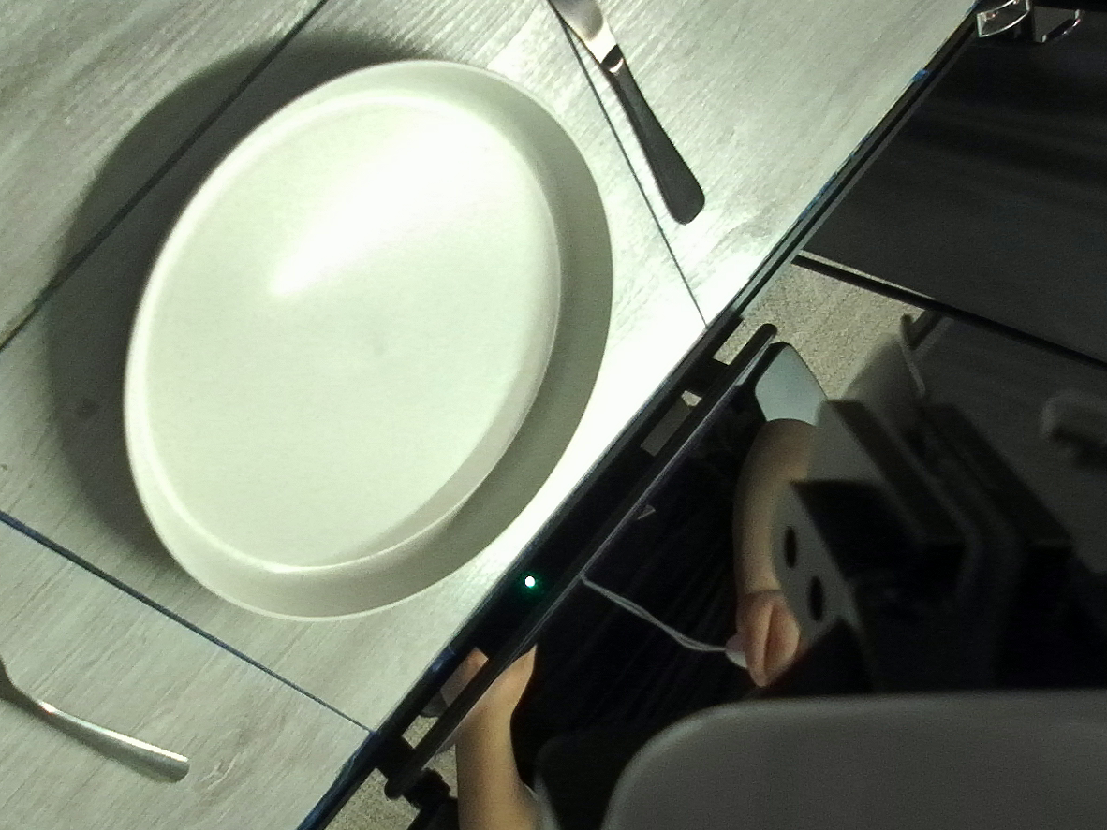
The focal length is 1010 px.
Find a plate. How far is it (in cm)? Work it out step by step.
Pixel: (374, 319)
Edges: (192, 574), (542, 107)
Size in the image = √((542 − 192)² + (574 − 107)²) = 584 px
Actual size ≈ 24.9 cm
Distance from the camera = focal length × actual size / size in the image = 1010 × 24.9 / 584 = 43.1 cm
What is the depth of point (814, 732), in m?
0.08
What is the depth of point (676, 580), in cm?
105.1
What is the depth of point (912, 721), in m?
0.08
